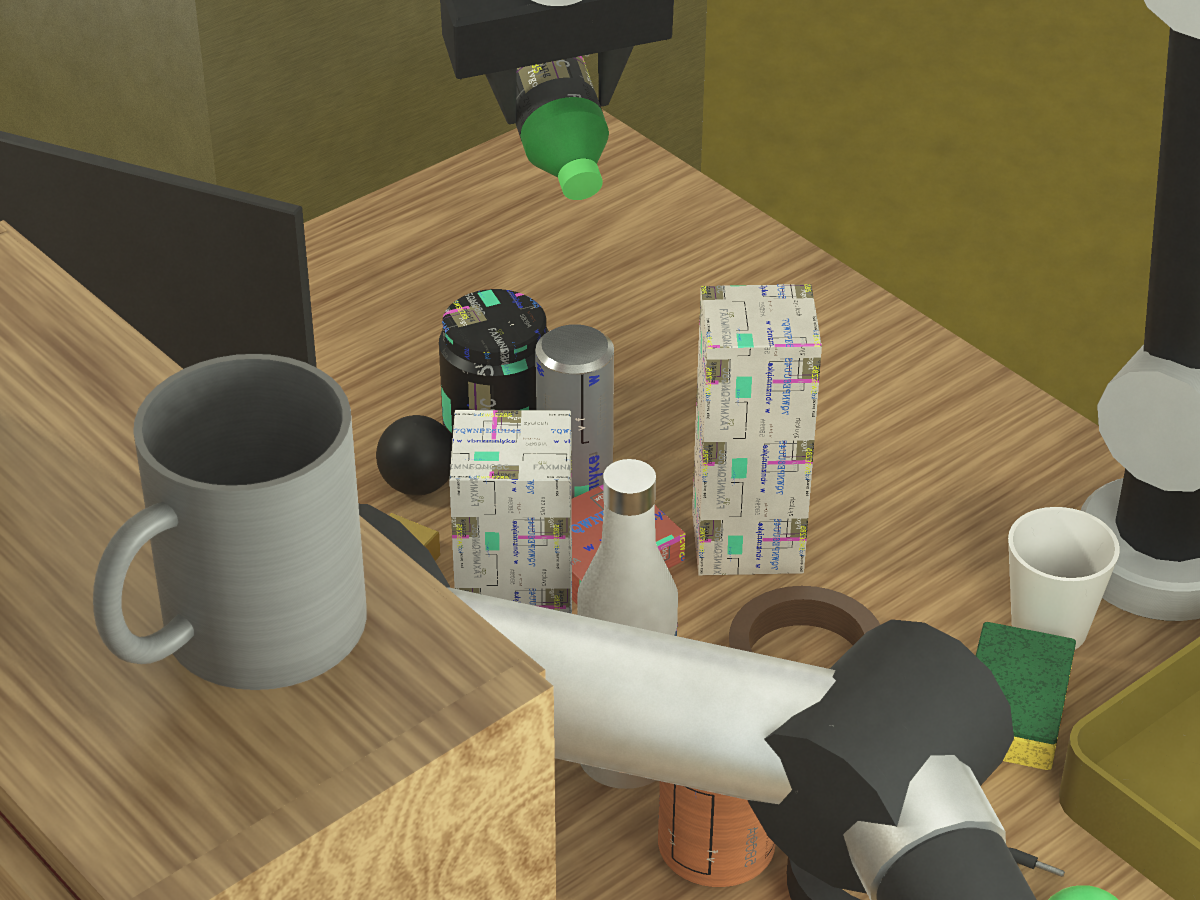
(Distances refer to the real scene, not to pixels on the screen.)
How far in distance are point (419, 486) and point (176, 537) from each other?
83.5 cm

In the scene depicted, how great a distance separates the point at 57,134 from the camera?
2.66m

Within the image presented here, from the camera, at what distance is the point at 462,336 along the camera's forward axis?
1684 millimetres

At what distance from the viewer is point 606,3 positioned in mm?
1677

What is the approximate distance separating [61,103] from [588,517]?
3.888 ft

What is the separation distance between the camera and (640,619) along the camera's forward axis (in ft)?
4.67

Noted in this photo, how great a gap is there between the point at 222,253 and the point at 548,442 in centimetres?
28.0

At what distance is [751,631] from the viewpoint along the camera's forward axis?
5.239 ft

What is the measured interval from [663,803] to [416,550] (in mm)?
296

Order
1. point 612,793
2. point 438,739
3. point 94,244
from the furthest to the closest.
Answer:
1. point 612,793
2. point 94,244
3. point 438,739

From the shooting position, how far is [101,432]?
3.336ft

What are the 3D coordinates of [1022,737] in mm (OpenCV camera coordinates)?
(263, 179, 1514)

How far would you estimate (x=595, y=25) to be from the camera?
169.2 centimetres

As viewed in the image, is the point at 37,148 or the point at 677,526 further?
the point at 677,526

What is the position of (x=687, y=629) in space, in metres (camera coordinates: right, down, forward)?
(0.058, 0.120, 1.623)

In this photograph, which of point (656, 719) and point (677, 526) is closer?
point (656, 719)

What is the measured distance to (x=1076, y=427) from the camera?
70.35 inches
